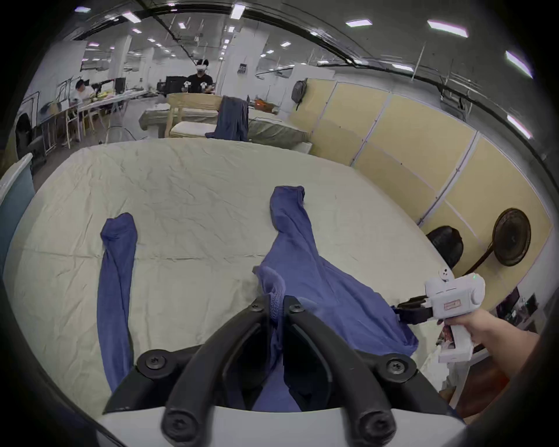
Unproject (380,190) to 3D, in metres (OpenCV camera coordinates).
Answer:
(0.755, -0.254, 1.071)

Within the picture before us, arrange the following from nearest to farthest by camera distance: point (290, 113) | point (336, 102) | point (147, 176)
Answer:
point (147, 176), point (336, 102), point (290, 113)

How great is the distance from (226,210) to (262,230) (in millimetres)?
105

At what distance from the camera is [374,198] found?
0.86 m

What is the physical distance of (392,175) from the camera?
127.5 centimetres

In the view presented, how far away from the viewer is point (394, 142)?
120.8cm

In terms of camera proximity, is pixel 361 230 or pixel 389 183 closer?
pixel 361 230

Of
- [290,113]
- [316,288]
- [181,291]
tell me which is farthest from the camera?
[290,113]

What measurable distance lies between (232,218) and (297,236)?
6.37 inches

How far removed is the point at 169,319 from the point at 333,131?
7.785 feet

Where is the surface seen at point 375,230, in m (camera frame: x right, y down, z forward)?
(0.374, 0.023, 0.581)

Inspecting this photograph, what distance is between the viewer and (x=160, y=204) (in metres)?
0.34

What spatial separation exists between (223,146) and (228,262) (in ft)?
2.10

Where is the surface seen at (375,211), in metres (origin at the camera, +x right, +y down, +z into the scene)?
(0.471, -0.066, 0.727)

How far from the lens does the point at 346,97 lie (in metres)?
1.65

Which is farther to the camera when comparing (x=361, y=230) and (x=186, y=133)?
(x=186, y=133)

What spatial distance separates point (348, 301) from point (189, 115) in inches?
75.63

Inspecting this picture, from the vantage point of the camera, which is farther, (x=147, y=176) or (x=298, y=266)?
(x=147, y=176)

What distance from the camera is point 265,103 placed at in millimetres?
5182

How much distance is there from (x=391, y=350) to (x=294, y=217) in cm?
39.8

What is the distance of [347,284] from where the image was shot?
1.072ft

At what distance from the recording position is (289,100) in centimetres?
284.7

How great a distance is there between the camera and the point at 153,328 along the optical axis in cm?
16.8
